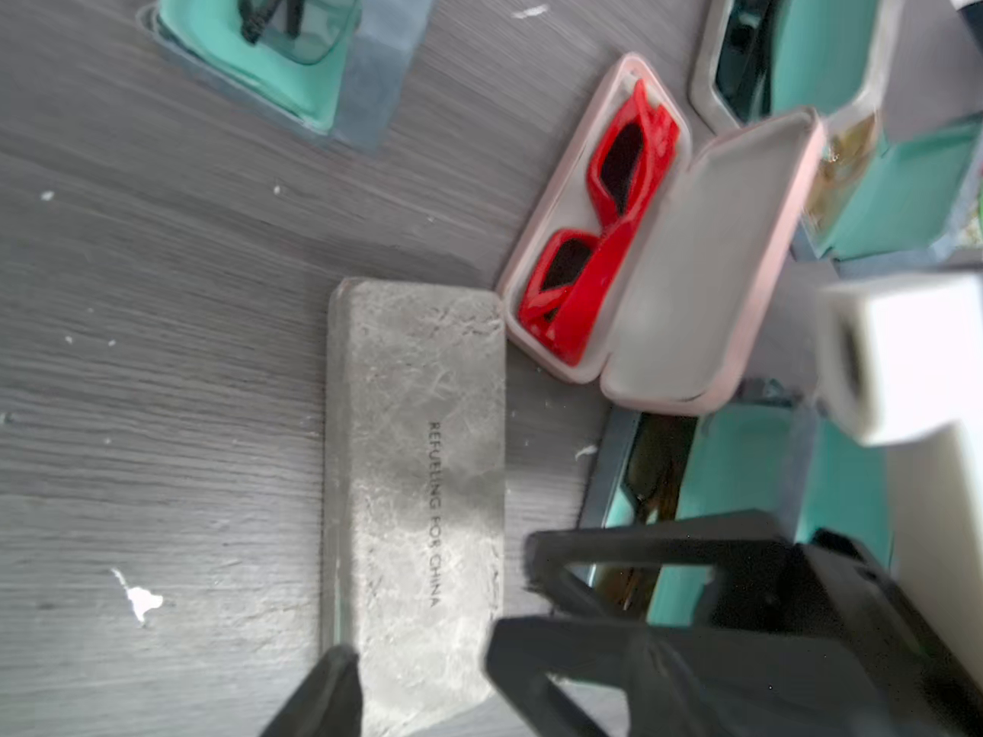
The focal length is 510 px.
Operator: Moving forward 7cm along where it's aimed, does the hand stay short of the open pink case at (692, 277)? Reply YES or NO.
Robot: YES.
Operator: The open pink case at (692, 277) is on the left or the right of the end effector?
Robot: Right.
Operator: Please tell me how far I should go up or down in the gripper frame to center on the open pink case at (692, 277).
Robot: Up 2.2cm.
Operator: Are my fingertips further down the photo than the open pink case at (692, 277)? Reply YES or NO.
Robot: YES.
